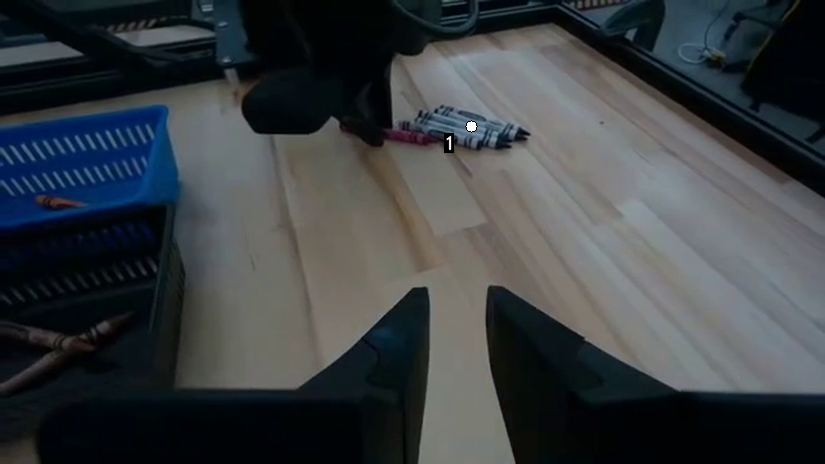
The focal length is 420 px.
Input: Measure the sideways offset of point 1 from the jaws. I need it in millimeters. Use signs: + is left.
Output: -38
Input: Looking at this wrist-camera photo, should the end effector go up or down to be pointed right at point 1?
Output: up
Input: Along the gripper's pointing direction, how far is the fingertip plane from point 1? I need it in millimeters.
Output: 296
